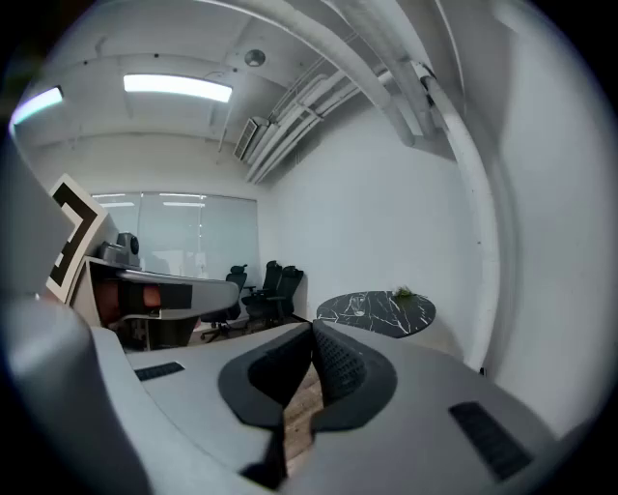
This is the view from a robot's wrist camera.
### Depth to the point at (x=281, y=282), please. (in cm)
around 250.7 centimeters

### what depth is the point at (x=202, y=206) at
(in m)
around 2.427 meters

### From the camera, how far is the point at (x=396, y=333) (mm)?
around 602 millimeters

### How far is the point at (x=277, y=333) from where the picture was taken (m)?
around 0.087 meters

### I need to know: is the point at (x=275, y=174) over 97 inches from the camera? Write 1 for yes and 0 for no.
1

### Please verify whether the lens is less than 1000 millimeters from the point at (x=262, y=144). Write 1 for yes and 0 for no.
0

